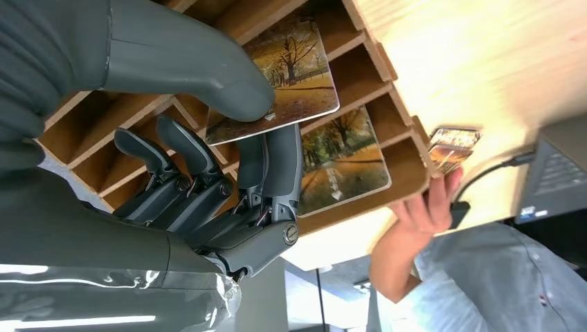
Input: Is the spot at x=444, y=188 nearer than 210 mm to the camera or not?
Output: no
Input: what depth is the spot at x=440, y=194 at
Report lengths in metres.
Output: around 0.337 m
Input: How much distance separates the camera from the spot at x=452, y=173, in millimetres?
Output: around 339 mm
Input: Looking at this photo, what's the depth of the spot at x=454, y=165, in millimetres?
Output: around 333 mm
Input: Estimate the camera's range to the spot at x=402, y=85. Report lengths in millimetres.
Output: around 249 mm
